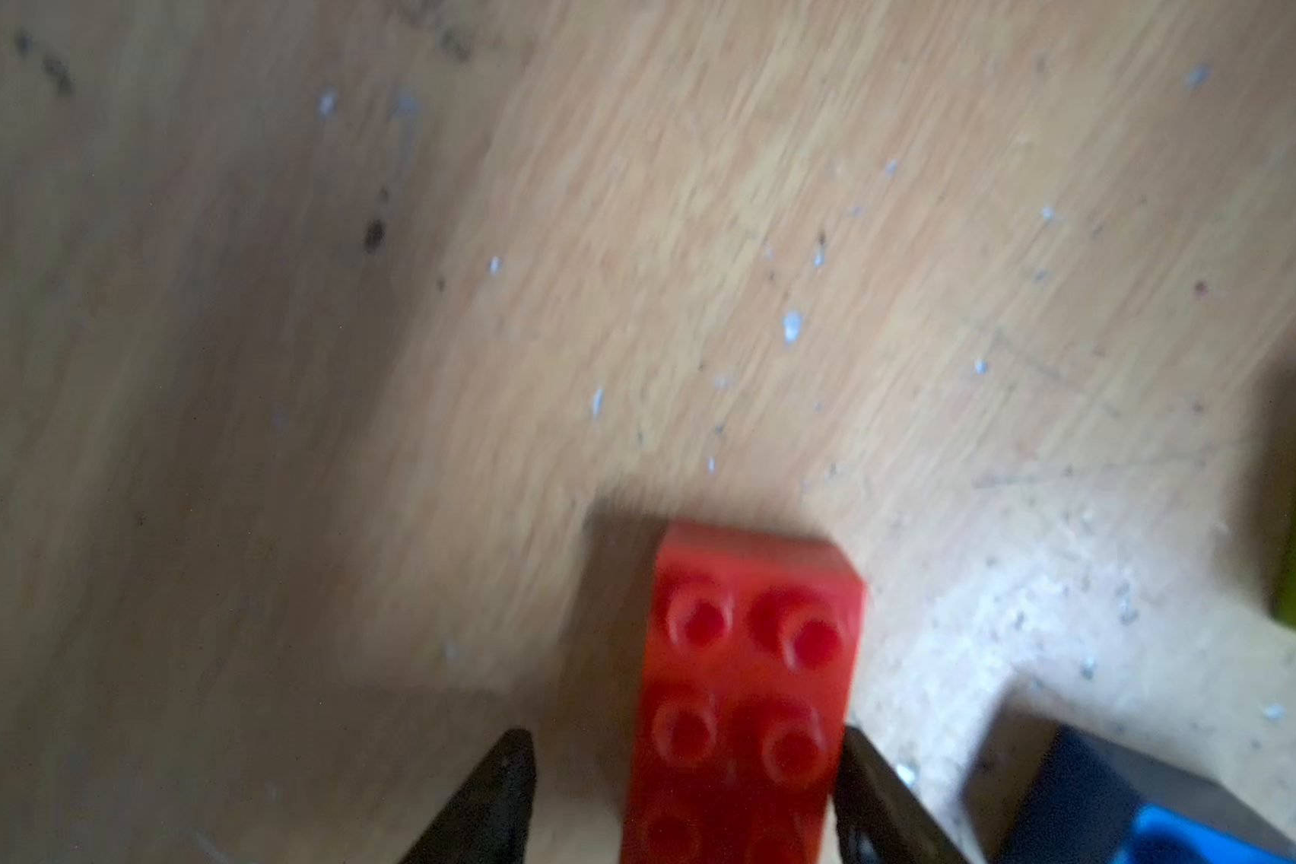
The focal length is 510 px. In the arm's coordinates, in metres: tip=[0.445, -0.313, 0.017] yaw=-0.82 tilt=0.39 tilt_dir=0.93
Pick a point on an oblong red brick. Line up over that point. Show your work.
Oblong red brick: at (738, 710)
Spot straight below the gripper: (671, 750)
Offset right in the image ≈ 0.011 m
Offset up in the image ≈ 0.015 m
Image right, in the arm's axes = (cos(yaw), sin(yaw)) = (cos(-0.82), sin(-0.82)) = (0.682, -0.731)
Image up, in the arm's axes = (-sin(yaw), cos(yaw)) = (0.731, 0.682)
Move = offset right * image right + offset up * image up = 0.011 * (0.682, -0.731) + 0.015 * (0.731, 0.682) = (0.018, 0.002) m
Target = tip + move = (0.445, -0.313) + (0.018, 0.002) = (0.463, -0.311) m
Distance to move = sqrt(0.018^2 + 0.002^2) = 0.018 m
Lined up before moving (within 0.02 m)? 0.018 < 0.02, so yes
